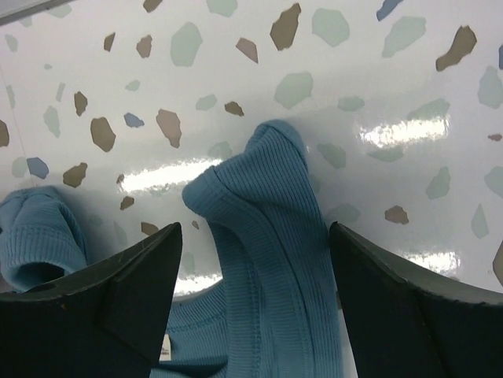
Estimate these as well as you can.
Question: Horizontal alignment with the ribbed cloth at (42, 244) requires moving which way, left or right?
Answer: left

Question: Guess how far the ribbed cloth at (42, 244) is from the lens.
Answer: roughly 148mm

